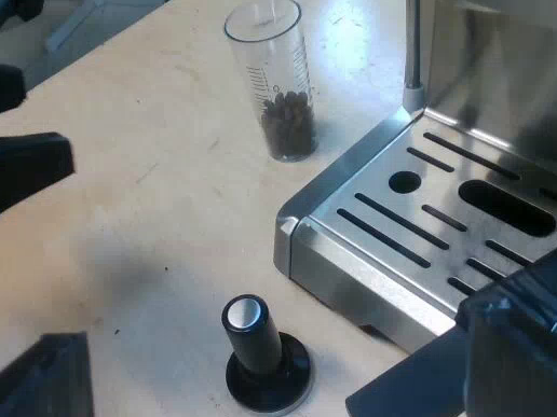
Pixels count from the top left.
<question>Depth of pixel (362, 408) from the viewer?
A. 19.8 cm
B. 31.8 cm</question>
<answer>A</answer>
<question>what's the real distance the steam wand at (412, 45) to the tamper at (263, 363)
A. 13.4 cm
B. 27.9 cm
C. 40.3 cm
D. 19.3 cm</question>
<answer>D</answer>
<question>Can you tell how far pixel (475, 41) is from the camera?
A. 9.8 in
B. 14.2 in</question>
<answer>B</answer>
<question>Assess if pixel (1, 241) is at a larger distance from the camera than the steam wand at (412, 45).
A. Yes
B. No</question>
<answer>A</answer>
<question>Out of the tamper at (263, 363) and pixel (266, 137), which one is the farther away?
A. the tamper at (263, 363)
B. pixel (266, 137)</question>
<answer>B</answer>
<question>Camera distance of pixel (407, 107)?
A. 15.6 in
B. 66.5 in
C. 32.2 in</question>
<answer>A</answer>
